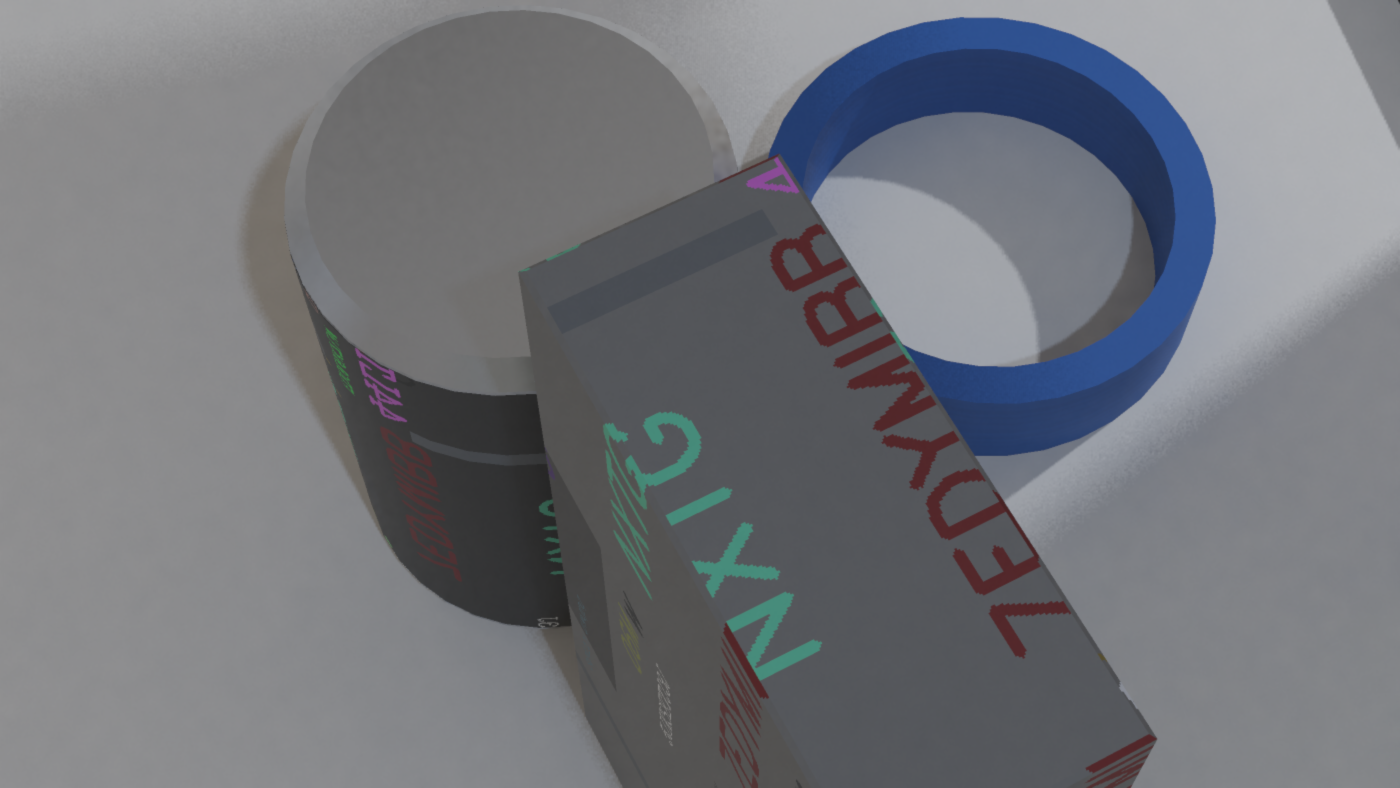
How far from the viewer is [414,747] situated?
44.0 cm

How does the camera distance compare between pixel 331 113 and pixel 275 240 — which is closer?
pixel 331 113

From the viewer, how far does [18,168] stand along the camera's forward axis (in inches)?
19.70

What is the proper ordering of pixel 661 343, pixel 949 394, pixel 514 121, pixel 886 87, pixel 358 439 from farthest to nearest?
pixel 886 87 → pixel 949 394 → pixel 358 439 → pixel 514 121 → pixel 661 343

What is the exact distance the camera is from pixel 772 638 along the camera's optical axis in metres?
0.265

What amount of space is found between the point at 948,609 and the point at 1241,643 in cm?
19.9

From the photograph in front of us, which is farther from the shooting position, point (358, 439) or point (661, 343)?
point (358, 439)

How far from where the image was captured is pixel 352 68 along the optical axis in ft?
1.255

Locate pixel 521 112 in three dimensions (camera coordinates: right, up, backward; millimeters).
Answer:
(-29, 46, -375)

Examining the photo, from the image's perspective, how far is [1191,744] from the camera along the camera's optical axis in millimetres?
440

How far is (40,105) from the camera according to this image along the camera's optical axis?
0.508 metres

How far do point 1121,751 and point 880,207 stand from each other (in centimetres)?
24.9

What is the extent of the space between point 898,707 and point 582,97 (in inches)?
5.84

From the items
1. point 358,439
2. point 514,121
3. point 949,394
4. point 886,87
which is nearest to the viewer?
point 514,121

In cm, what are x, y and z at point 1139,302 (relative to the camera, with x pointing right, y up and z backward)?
(9.3, 1.9, -48.4)

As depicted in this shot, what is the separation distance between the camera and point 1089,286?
48.6 centimetres

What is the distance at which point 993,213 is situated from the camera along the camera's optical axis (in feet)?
1.621

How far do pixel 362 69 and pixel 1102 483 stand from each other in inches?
6.99

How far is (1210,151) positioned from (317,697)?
0.224m

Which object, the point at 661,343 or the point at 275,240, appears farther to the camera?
the point at 275,240

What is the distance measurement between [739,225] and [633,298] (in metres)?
0.017

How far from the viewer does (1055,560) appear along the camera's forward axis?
45.7cm

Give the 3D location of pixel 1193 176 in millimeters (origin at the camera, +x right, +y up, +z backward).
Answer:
(101, 45, -470)
